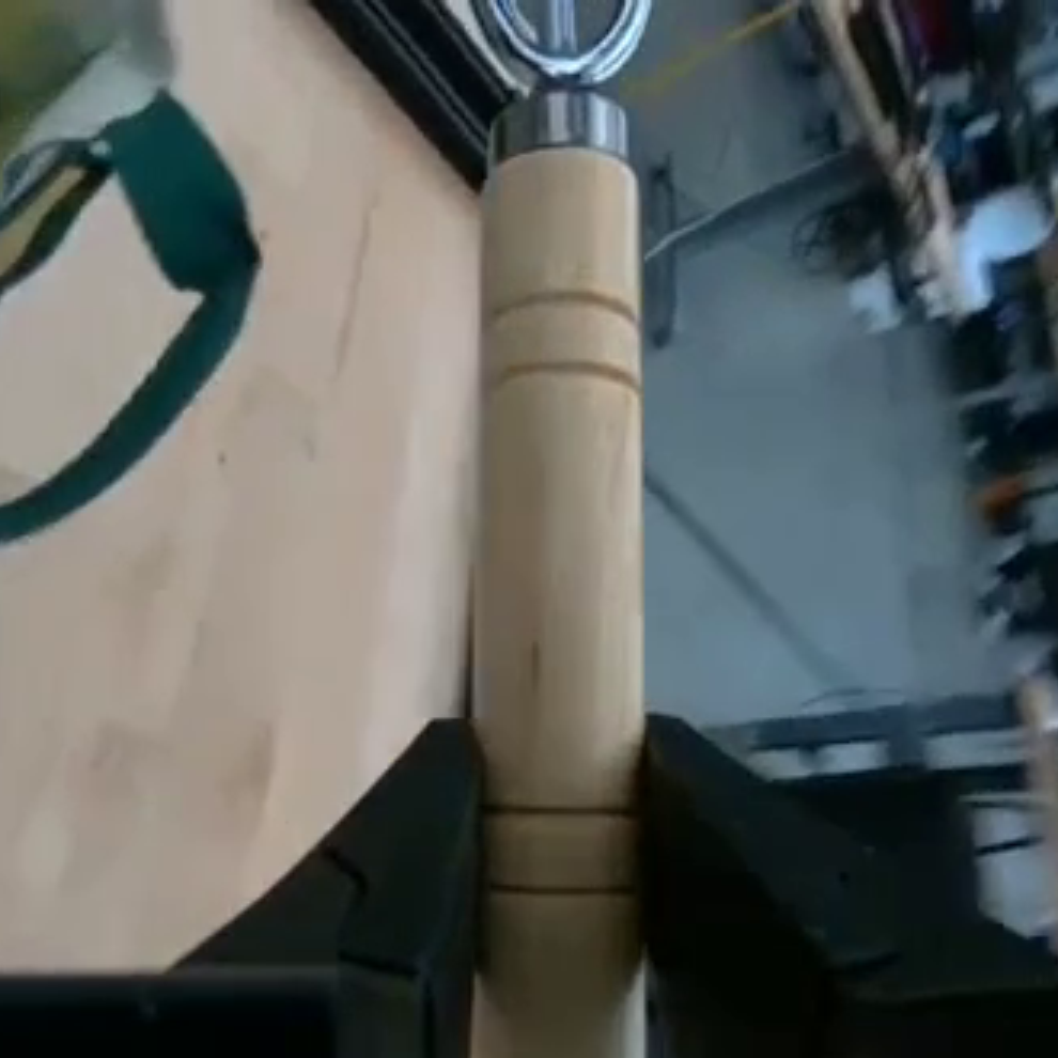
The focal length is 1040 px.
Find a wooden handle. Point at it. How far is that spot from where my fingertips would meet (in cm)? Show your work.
Where the fingertips would meet: pixel (544, 760), depth ≈ 10.9 cm
Wooden handle: pixel (556, 559), depth ≈ 9.8 cm
Forward = object depth - fingertip depth = 9.8 - 10.9 = -1.1 cm
Right of the fingertips ≈ 0.0 cm
Down from the fingertips ≈ -2.1 cm
Total distance = √(forward² + right² + down²) = √((-1.1)² + 0.0² + (-2.1)²) = 2.4 cm
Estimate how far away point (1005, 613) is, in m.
5.394
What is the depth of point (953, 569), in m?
5.417
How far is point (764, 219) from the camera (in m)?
2.914
